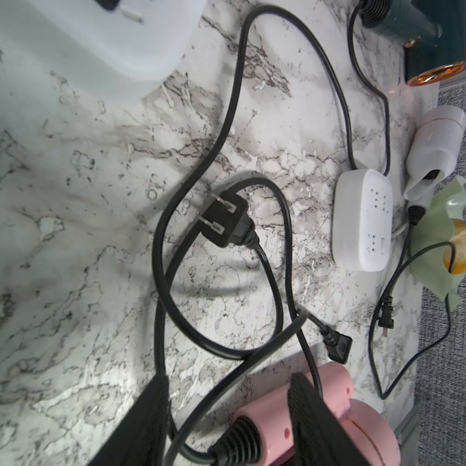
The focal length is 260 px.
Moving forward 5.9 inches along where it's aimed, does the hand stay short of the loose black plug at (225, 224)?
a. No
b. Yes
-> a.
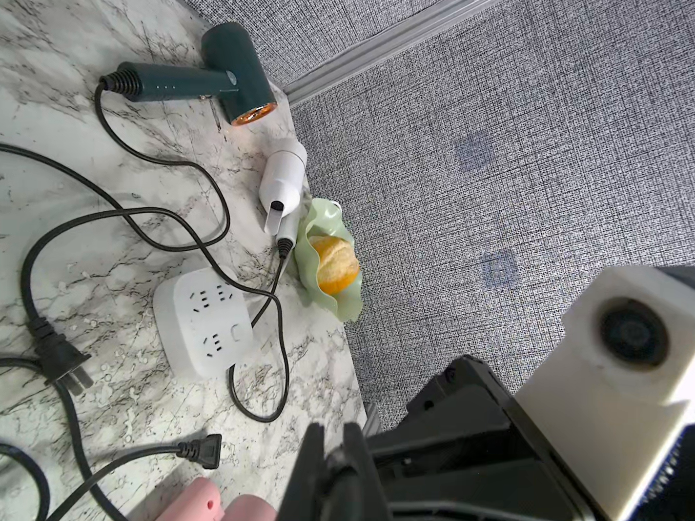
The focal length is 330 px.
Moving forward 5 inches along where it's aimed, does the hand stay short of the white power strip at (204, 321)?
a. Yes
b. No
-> a.
